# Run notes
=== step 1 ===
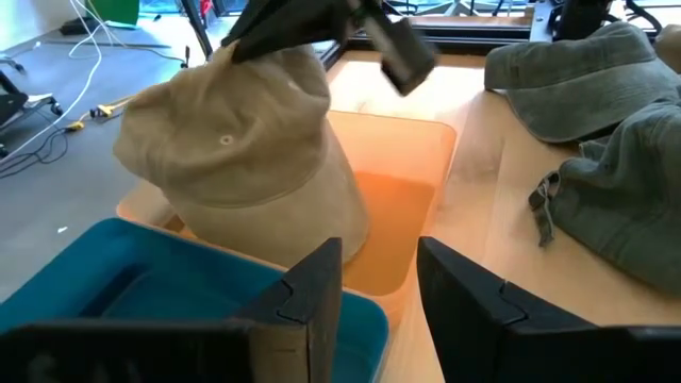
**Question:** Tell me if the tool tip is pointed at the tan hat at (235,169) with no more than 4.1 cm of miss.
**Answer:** no

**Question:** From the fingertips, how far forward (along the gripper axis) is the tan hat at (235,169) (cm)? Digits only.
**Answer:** 12.3

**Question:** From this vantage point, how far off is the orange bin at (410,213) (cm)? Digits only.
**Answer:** 33.2

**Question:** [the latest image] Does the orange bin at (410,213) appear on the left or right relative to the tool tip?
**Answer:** right

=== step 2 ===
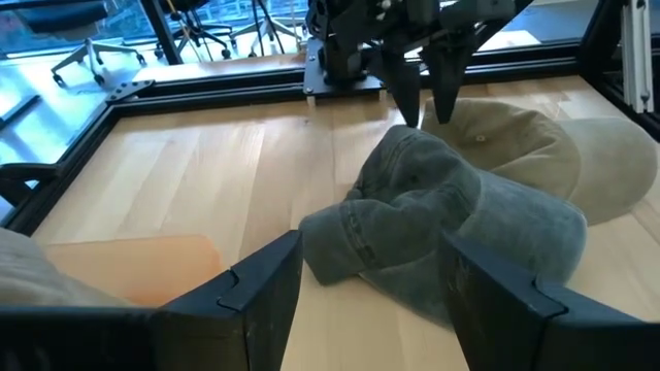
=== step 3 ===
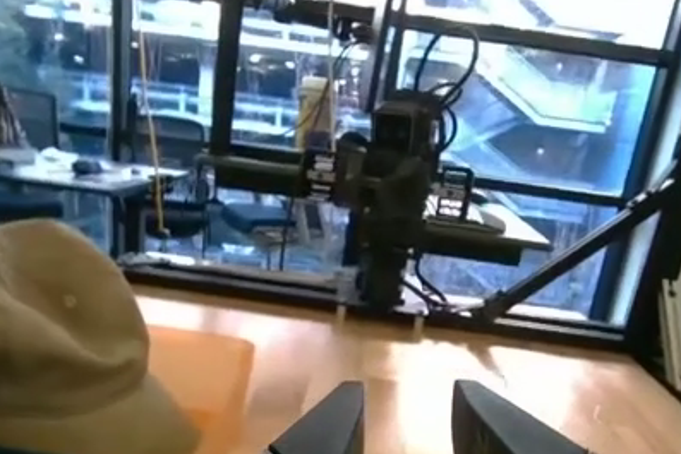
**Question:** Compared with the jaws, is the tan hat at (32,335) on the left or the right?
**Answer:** left

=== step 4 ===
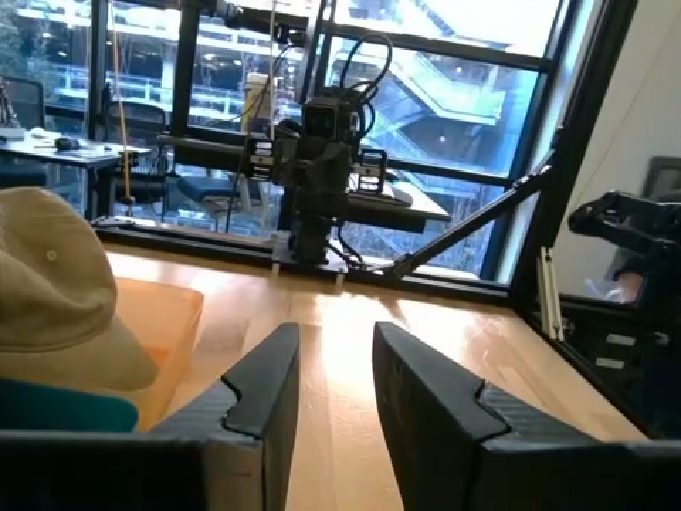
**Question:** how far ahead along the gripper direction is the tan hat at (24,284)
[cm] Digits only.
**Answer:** 17.8

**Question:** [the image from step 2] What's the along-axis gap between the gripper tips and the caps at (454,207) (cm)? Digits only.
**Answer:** 13.3

